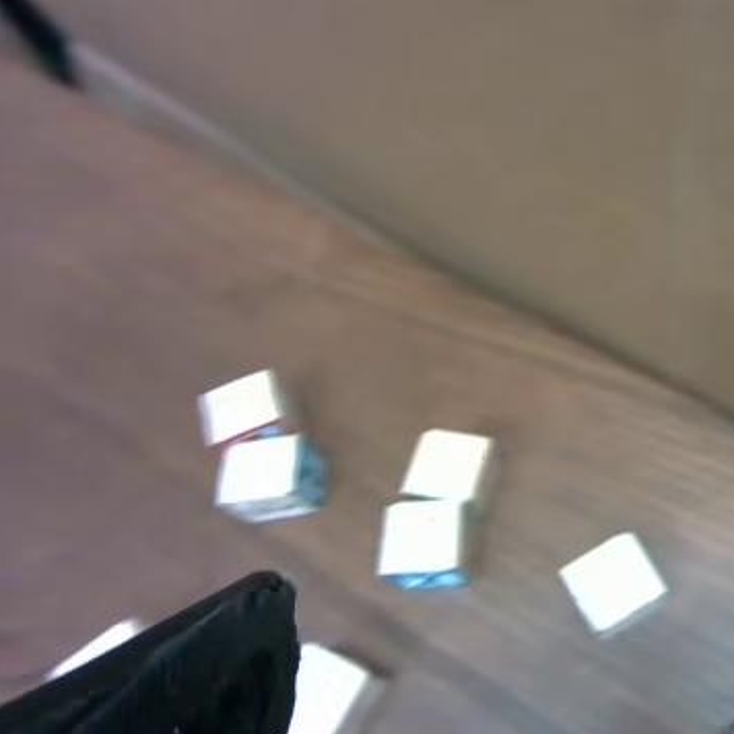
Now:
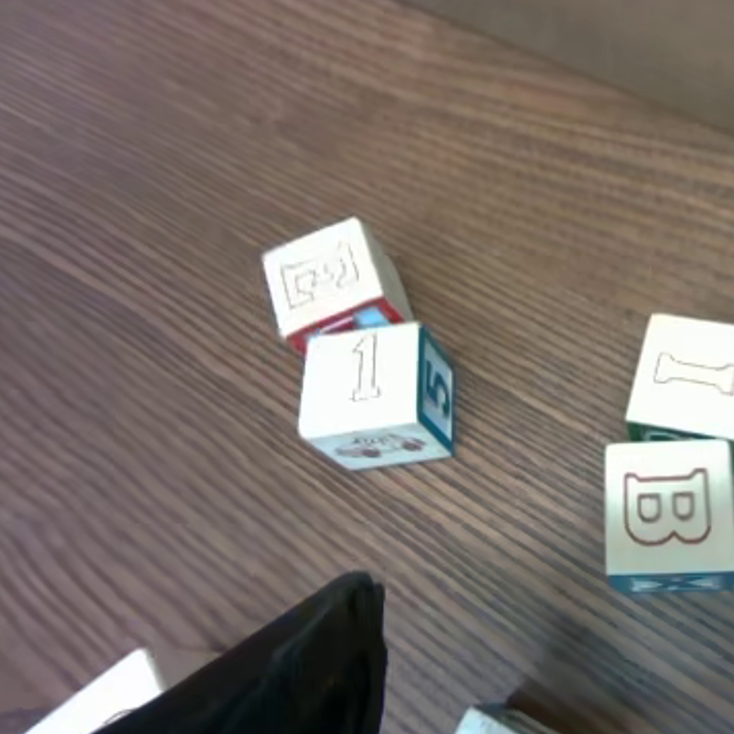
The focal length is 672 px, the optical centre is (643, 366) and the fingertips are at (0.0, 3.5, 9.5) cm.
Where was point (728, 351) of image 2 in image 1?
[466, 452]
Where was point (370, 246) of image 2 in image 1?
[273, 388]
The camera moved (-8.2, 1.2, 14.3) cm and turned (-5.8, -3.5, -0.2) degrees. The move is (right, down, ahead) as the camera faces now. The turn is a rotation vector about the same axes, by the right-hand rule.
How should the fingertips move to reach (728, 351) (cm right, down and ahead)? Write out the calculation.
Match in image 1: (466, 452)
Lens distortion: small
Without the rotation = (466, 452) rotated by (5.8, 3.5, 0.2) degrees = (510, 382)
Disparity in x = 510 - 728 = -218 px
Pixels from centre = 510 - 643 = -133 px
Depth = (focal length * move right - pixels from centre * move ahead) / disparity = (672 * (-8.2) - (-133) * 14.3) / (-218) = (-5510.4 - (-1901.9)) / (-218) = -3608.5 / (-218) = 16.6 cm
Right of the camera = (x - centre x) * depth / focal length = (728 - 643) * 16.6 / 672 = 2.1 cm
Down from the camera = (y - centre y) * depth / focal length = (351 - 366) * 16.6 / 672 = -0.4 cm
Offset = (right, down, depth) - fingertips = (2.1, -0.4, 16.6) - (0.0, 3.5, 9.5) = (2.1, -3.9, 7.1) cm
Would closing now pinch that exact spot? no
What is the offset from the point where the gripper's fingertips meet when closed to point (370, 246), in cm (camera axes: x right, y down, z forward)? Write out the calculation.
Match in image 1: (273, 388)
Lens distortion: small
Without the rotation = (273, 388) rotated by (5.8, 3.5, 0.2) degrees = (324, 319)
Disparity in y = 319 - 246 = 73 px
Pixels from centre = 319 - 366 = -47 px
Depth = (focal length * move down - pixels from centre * move ahead) / disparity = (672 * 1.2 - (-47) * 14.3) / 73 = (806.4 - (-672.1)) / 73 = 1478.5 / 73 = 20.3 cm
Right of the camera = (x - centre x) * depth / focal length = (370 - 643) * 20.3 / 672 = -8.2 cm
Down from the camera = (y - centre y) * depth / focal length = (246 - 366) * 20.3 / 672 = -3.6 cm
Offset = (right, down, depth) - fingertips = (-8.2, -3.6, 20.3) - (0.0, 3.5, 9.5) = (-8.2, -7.1, 10.8) cm
Would closing now pinch that exact spot? no
